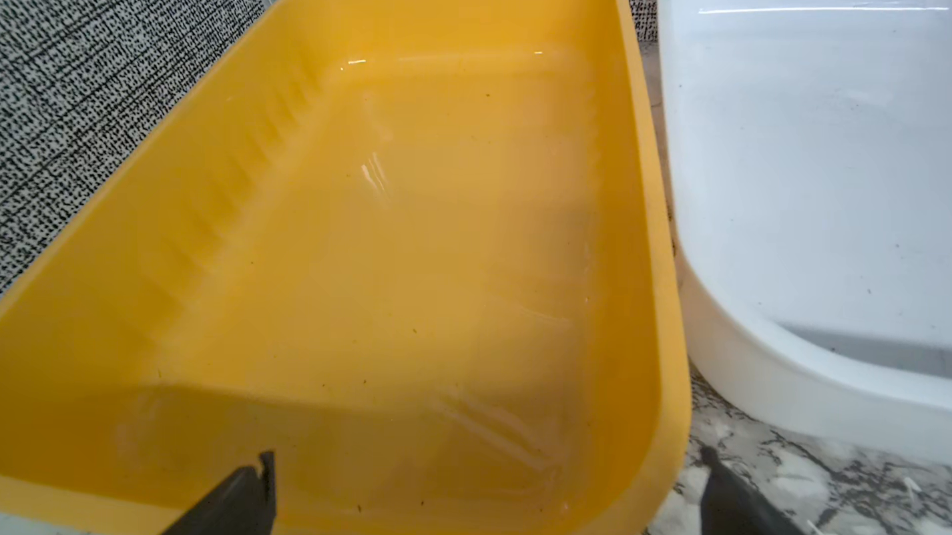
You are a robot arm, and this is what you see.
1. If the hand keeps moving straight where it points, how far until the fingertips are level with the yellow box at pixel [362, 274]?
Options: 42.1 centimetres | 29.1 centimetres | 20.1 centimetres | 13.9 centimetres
13.9 centimetres
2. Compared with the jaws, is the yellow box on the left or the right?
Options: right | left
left
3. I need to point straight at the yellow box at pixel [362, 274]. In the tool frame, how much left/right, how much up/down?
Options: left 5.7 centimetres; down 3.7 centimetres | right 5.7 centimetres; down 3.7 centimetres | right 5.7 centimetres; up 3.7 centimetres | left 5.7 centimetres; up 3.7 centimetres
left 5.7 centimetres; down 3.7 centimetres
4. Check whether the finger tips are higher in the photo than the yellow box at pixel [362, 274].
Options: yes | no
no
